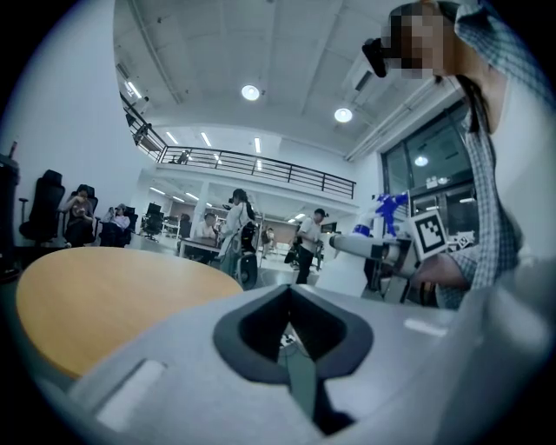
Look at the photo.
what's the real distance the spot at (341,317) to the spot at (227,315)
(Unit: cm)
approximately 6 cm
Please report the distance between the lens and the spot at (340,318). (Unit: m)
approximately 0.05 m
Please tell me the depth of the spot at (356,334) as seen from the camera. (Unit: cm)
approximately 4 cm
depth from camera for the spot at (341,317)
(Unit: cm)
approximately 6 cm
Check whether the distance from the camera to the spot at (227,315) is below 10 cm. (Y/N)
Y
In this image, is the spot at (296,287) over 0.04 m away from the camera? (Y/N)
Y
